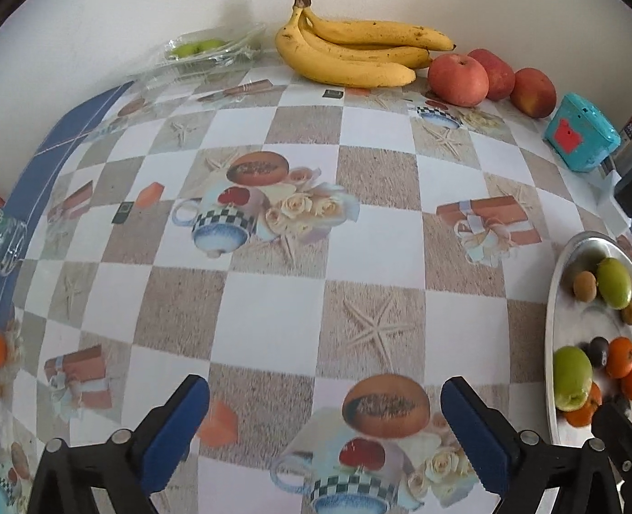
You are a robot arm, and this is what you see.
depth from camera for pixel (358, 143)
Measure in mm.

228 millimetres

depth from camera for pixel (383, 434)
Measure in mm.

133 millimetres

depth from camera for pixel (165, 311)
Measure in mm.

171 millimetres

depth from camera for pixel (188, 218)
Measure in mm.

205 millimetres

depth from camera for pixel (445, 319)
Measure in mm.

162 millimetres

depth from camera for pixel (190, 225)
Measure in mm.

201 millimetres

